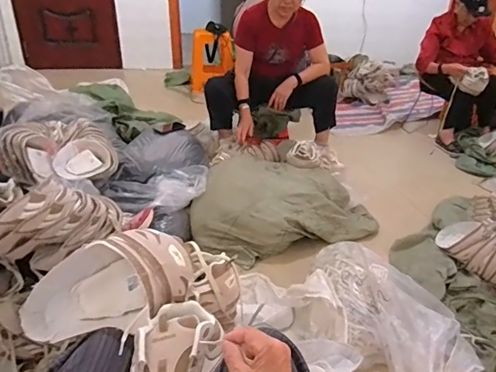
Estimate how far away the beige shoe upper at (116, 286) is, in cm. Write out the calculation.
Endpoints: (19, 320), (190, 260)
Physical size ~ 28.9 cm
Size in the image = sqrt((190 - 19)**2 + (320 - 260)**2) = 181 px
Focal length ~ 420 px
Distance from the camera = focal length * physical size / size in the image = 420 * 28.9 / 181 = 67.1 cm
